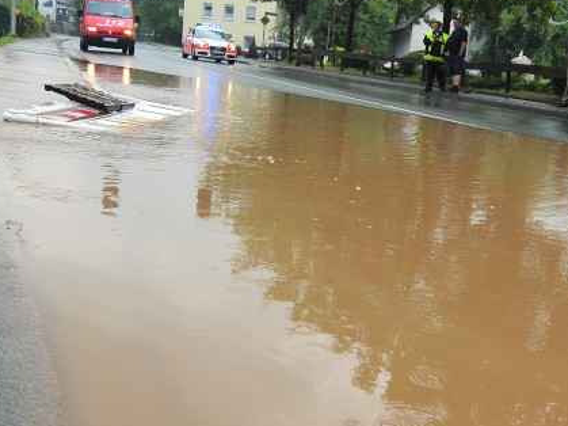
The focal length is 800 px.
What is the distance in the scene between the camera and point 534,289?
3.72 meters

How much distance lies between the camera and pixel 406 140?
31.2 feet

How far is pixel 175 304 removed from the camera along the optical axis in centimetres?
318

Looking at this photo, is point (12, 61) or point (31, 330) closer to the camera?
point (31, 330)

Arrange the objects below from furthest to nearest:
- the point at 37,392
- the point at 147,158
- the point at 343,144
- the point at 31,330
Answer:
the point at 343,144, the point at 147,158, the point at 31,330, the point at 37,392

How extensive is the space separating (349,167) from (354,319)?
12.9 ft

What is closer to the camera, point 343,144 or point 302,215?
point 302,215

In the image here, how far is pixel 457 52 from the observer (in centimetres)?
2222

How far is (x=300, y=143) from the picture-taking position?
27.6 feet

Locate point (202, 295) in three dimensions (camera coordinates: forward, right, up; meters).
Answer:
(3.32, -0.33, -0.33)

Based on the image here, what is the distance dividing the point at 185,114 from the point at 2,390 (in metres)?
8.42

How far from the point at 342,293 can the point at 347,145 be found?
17.0 ft

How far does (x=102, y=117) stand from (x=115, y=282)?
5.88 meters

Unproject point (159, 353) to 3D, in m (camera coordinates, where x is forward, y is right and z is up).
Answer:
(2.71, -0.41, -0.47)

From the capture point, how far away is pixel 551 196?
6326 mm

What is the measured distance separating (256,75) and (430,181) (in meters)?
19.4

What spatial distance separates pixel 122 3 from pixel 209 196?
2938 centimetres

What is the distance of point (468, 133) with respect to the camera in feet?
35.7

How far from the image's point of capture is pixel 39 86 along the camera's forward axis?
12401mm

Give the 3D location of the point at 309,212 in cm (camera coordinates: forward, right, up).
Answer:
(502, 16, 1)

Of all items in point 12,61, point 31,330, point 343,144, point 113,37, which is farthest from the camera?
point 113,37

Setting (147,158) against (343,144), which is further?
(343,144)

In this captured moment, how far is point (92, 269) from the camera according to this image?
3586 millimetres
